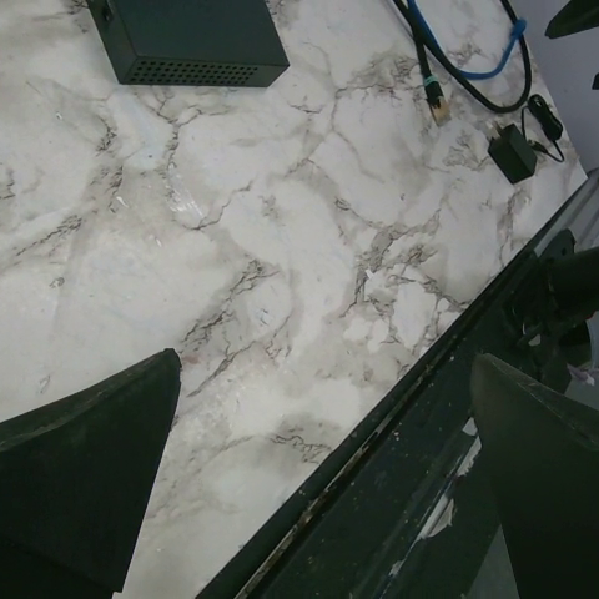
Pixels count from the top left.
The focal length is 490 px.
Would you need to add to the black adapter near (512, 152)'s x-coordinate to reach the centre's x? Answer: no
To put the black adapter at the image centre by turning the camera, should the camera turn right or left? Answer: right
